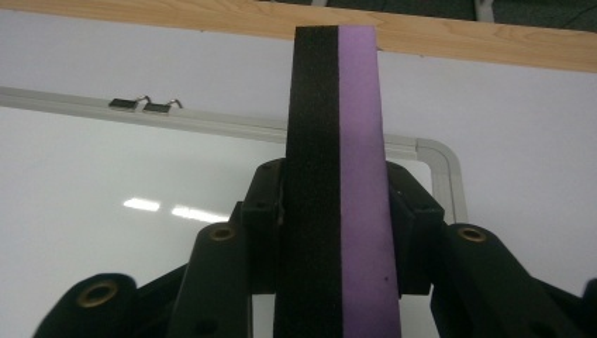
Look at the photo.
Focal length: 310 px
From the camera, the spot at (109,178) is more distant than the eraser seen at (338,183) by 95 millimeters.
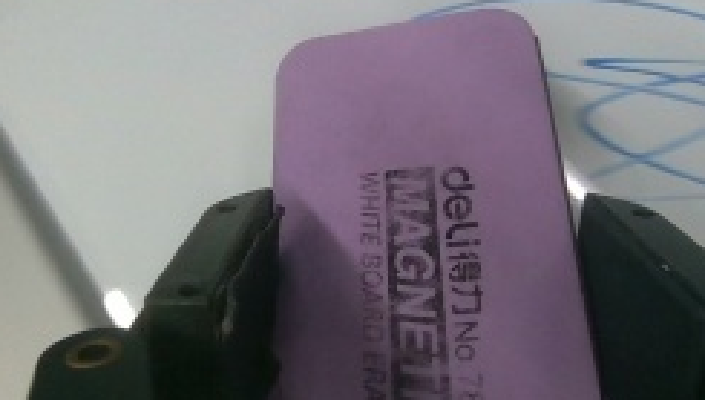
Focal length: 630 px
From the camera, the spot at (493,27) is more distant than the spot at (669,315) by 29 millimeters.
